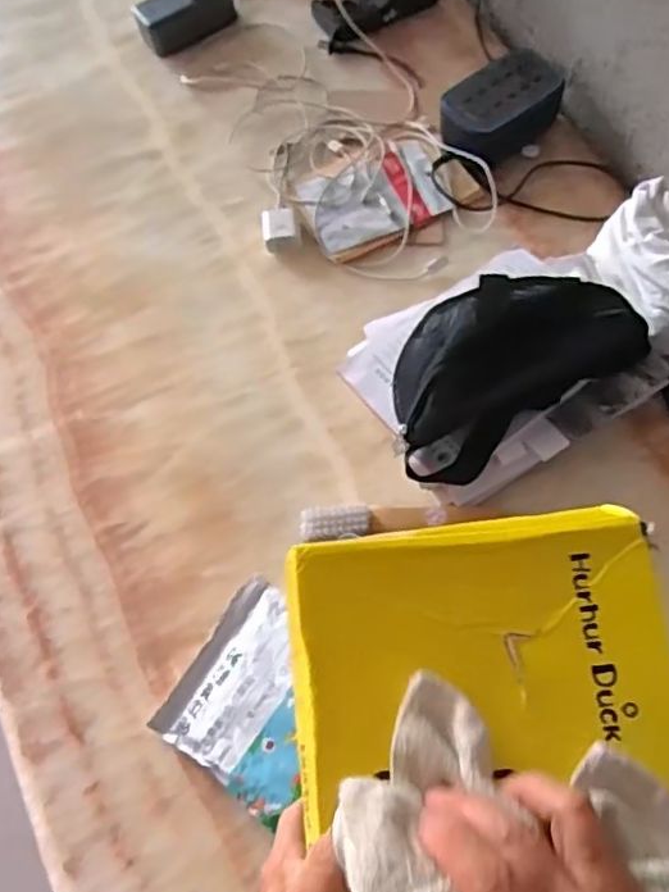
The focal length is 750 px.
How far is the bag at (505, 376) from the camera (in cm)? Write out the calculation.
Opposite edges: (406, 472), (636, 310)
Real size ≈ 29.0 cm
Apparent size = √((636 - 406)² + (472 - 310)²) = 281 px
Depth = focal length × real size / apparent size = 750 × 29.0 / 281 = 77.4 cm
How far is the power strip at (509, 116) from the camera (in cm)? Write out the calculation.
Opposite edges: (444, 144), (558, 67)
Real size ≈ 16.9 cm
Apparent size = √((558 - 444)² + (144 - 67)²) = 138 px
Depth = focal length × real size / apparent size = 750 × 16.9 / 138 = 91.8 cm
